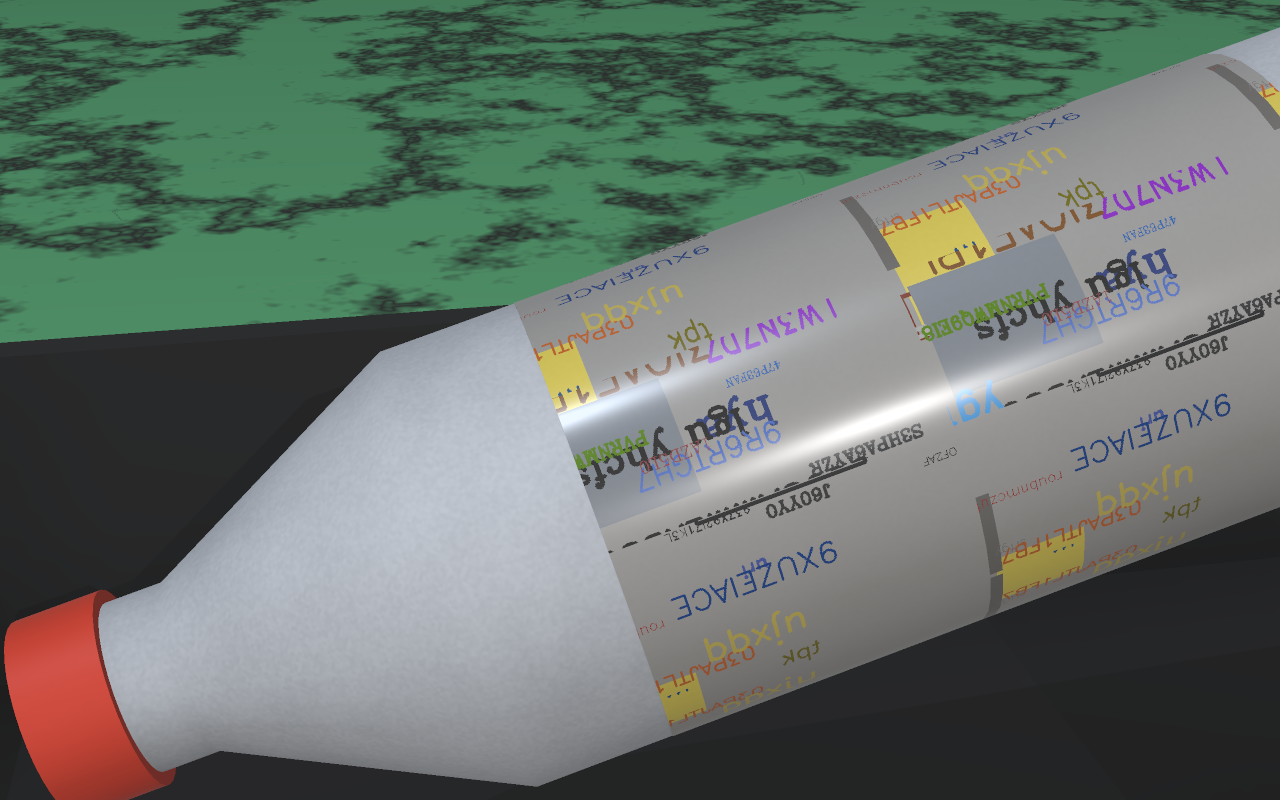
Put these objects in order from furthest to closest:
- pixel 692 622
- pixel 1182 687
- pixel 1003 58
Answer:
pixel 1003 58 → pixel 1182 687 → pixel 692 622

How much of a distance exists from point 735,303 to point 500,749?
6.8 cm

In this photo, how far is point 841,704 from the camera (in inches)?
14.58

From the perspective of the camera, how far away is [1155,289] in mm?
246

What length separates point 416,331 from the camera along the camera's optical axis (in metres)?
0.370

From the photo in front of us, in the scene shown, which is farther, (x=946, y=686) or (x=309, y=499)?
(x=946, y=686)

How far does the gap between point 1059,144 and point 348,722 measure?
12.7cm

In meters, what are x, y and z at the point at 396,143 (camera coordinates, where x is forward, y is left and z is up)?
(0.803, 0.105, 0.111)

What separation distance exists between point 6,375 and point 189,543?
0.050 metres

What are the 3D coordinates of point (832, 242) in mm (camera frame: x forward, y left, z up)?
(254, -26, 22)

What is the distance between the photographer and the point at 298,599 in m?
0.249

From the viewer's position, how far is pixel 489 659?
24.1 centimetres

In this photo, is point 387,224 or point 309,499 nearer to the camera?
point 309,499

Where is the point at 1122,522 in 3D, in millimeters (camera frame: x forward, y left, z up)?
(255, -66, -17)

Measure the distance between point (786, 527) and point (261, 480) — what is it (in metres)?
0.077

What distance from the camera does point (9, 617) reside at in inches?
14.90

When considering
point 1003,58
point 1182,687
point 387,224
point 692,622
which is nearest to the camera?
point 692,622

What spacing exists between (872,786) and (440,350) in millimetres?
136

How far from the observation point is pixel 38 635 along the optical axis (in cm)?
26.0

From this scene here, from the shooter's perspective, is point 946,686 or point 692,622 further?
point 946,686

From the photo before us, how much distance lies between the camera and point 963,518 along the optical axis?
24.7cm

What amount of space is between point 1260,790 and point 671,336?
16.4 cm

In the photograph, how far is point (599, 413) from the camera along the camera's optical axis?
0.244 m
